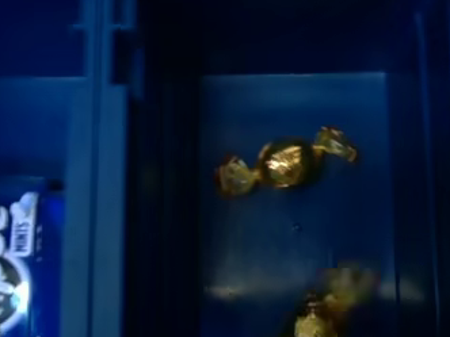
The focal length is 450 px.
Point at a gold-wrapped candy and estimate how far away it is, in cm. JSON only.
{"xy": [289, 156], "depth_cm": 17.7}
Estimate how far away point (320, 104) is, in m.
0.190
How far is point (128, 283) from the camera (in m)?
0.105
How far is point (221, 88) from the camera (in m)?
0.189
